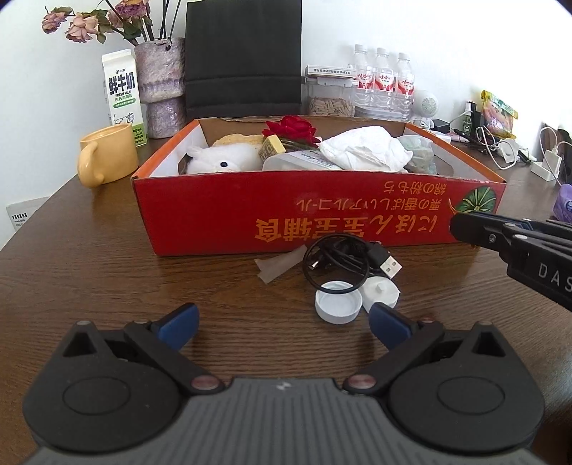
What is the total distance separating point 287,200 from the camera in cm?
18.3

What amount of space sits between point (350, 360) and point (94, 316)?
177 millimetres

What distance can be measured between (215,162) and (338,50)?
0.556 metres

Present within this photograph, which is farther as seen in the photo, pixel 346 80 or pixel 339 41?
pixel 339 41

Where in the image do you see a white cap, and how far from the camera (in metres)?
(338, 305), 0.159 metres

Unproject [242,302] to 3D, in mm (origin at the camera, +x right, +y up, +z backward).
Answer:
(-28, -42, -173)

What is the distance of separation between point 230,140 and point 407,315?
26.7 cm

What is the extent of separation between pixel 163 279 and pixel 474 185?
0.269 meters

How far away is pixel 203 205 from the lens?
0.180 meters

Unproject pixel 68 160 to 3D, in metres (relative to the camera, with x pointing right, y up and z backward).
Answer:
(-0.704, 0.257, -0.632)

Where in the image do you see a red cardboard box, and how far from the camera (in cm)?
(321, 207), 18.9 cm

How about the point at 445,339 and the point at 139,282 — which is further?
the point at 139,282

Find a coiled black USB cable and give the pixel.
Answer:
(336,255)

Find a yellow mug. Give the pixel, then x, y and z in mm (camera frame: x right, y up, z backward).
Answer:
(107, 153), at (-265, 127, -322)

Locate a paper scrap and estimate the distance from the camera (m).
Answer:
[277, 266], 0.193 m

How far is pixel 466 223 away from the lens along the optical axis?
13.6 cm

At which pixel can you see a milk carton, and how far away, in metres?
(123, 97), 0.432 metres

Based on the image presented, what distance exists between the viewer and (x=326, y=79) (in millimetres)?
487

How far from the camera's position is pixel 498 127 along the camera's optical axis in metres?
0.626

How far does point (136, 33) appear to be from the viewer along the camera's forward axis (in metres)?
0.387

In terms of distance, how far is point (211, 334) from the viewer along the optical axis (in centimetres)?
15.2

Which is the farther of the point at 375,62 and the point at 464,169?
the point at 375,62

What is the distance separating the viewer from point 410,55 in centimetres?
55.2
